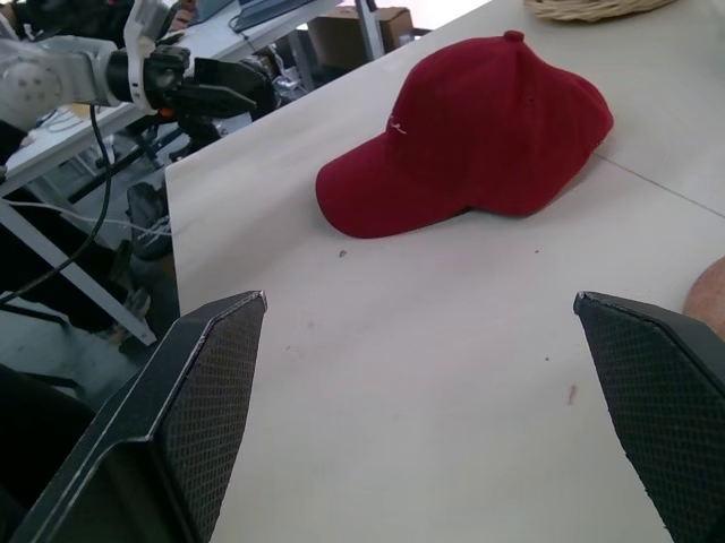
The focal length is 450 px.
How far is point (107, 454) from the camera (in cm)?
5.4
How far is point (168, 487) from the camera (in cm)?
5.9
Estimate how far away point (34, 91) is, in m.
0.389
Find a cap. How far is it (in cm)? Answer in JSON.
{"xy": [470, 137], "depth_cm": 35.6}
